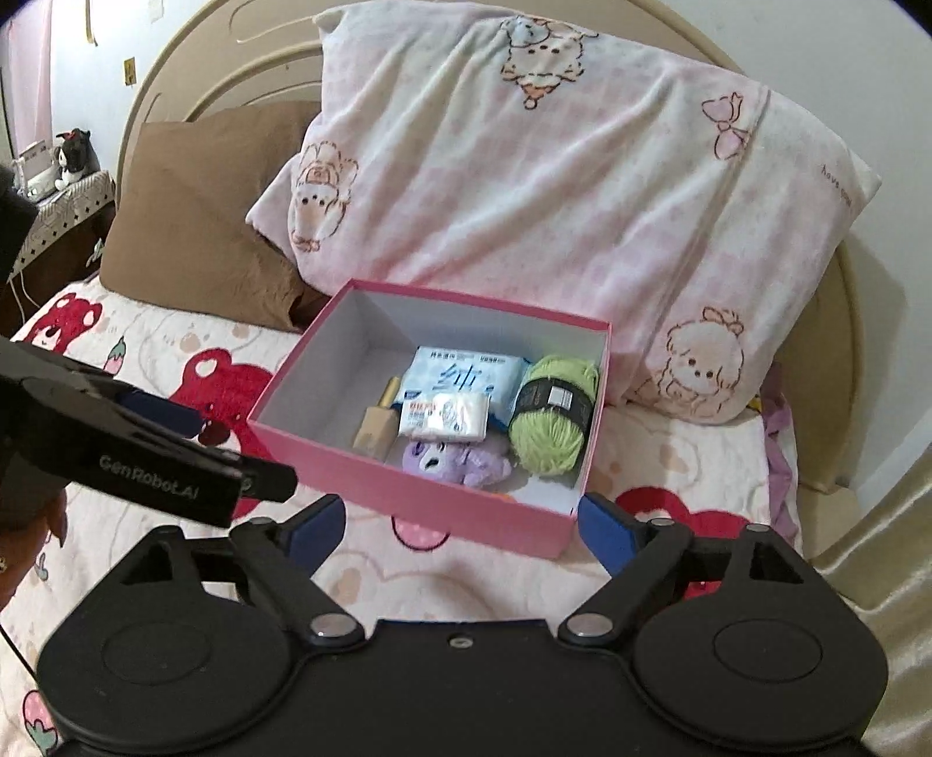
need distance the brown pillow @ (192, 221) to the purple plush @ (455, 461)
Measure in cm. Tell me briefly.
Around 56.3cm.
need distance the blue tissue pack @ (466, 372) to the green yarn ball @ (551, 417)
Measure in cm. Tell me briefly.
Around 10.7cm.
need distance the gold-capped bottle @ (379, 425) to the pink box @ (406, 488)
Measure in cm. Tell me briefly.
Around 11.1cm.
need distance the pink cartoon-print pillow @ (554, 191) to the smaller white pack @ (444, 417)
Measure in cm. Tell me briefly.
Around 24.7cm.
